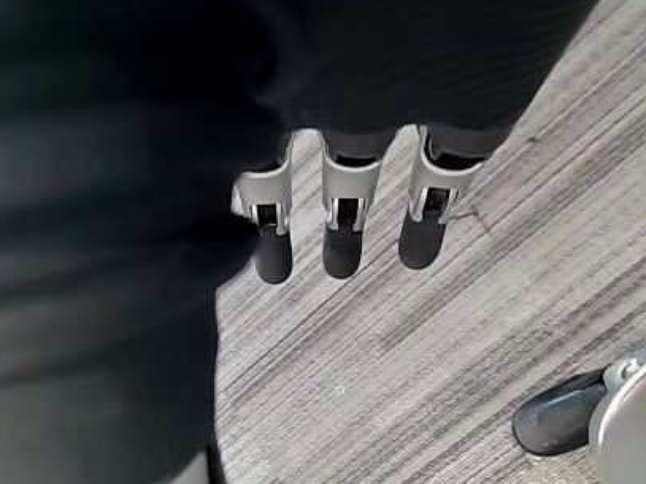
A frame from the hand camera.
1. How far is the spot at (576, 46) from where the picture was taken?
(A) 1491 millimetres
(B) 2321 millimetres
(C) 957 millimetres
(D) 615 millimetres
(D) 615 millimetres
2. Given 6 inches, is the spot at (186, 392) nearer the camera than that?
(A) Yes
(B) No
(A) Yes
